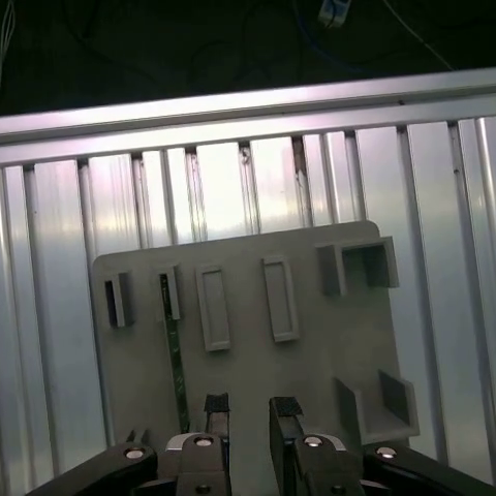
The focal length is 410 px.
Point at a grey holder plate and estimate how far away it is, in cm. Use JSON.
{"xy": [264, 328], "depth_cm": 28.8}
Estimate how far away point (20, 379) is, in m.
0.29
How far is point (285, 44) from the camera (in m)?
1.11
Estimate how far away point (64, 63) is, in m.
1.10
